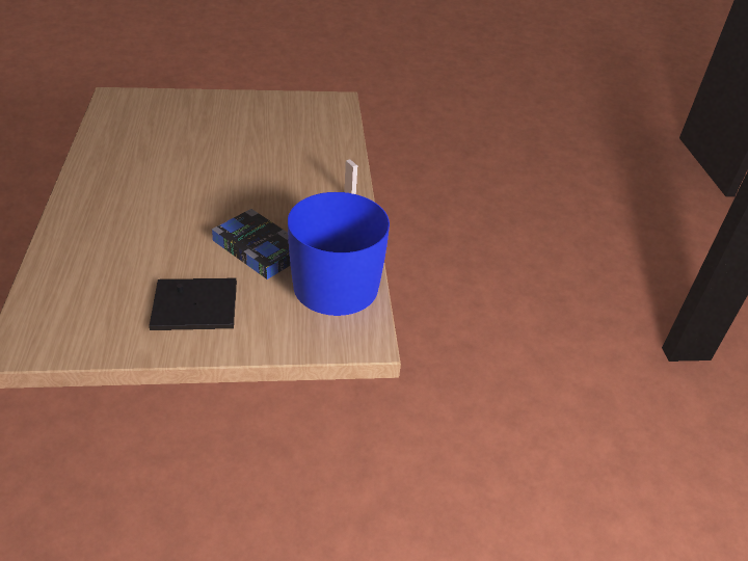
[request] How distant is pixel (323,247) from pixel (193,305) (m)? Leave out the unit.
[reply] 0.204
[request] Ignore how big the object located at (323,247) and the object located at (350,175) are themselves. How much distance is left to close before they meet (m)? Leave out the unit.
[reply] 0.140
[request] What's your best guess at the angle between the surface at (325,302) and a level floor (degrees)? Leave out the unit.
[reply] 85
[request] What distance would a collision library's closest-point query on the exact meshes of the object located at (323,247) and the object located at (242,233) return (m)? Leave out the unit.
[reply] 0.014
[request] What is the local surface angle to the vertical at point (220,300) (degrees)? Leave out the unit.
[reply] 90
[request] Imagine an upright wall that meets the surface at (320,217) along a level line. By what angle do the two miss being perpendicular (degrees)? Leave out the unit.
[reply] 87
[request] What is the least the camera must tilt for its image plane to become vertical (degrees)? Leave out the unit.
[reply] 41
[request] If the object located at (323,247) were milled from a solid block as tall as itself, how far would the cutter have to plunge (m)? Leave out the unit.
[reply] 0.112
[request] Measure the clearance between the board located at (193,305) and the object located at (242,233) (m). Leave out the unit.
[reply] 0.034
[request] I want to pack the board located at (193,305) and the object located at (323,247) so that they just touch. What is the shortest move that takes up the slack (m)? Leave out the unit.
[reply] 0.077
